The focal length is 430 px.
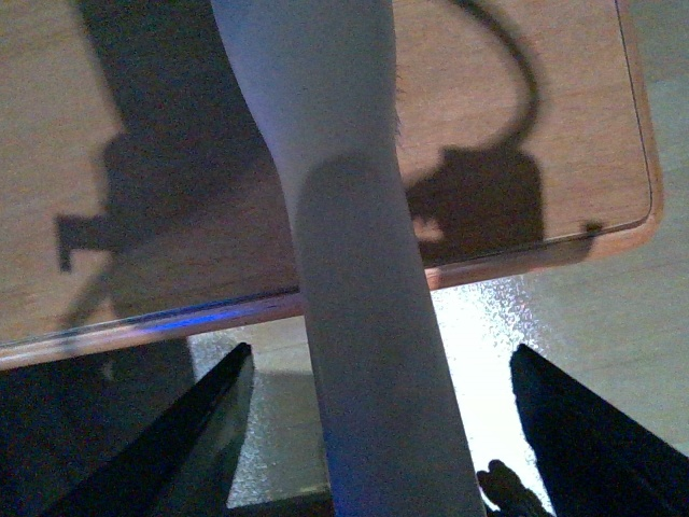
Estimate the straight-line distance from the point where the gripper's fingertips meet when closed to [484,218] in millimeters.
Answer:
66

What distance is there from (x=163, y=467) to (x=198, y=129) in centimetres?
11.7

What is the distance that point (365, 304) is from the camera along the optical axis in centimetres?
8.1

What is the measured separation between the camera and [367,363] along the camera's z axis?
0.079 m

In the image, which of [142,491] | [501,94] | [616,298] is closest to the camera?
[142,491]

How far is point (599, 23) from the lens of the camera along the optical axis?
0.136 metres

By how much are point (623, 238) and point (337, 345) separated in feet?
0.355

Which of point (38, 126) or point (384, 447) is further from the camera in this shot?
point (38, 126)

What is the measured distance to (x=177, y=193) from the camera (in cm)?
14.9

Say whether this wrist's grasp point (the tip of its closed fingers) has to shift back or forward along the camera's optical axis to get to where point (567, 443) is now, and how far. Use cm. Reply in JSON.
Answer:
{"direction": "back", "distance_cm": 2.0}

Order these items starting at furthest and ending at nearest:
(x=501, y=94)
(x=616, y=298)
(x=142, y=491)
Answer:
(x=616, y=298), (x=501, y=94), (x=142, y=491)

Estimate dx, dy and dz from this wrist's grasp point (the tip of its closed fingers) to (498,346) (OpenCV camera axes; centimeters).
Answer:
(23.7, 10.9, 57.9)

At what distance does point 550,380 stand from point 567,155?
83mm

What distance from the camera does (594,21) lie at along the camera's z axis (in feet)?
0.447

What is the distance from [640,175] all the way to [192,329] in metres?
0.156

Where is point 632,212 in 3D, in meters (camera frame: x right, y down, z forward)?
(0.091, -0.016, 0.135)

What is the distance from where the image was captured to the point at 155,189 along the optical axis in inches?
5.92

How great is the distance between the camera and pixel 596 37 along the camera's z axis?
0.136 metres

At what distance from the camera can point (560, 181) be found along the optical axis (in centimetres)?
13.7

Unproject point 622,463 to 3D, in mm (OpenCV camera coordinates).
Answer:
(44, 32, 67)

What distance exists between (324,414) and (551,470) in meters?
0.048

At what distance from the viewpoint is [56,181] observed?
6.16 inches

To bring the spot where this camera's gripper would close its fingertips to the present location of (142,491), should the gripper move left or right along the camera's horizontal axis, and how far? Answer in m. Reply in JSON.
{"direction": "left", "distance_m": 0.036}

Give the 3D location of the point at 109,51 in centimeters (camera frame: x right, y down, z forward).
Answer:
(-8.6, -7.8, 15.5)

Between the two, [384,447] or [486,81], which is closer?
[384,447]

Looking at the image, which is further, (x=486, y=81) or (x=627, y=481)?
(x=486, y=81)

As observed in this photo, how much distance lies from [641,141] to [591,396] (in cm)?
9.5
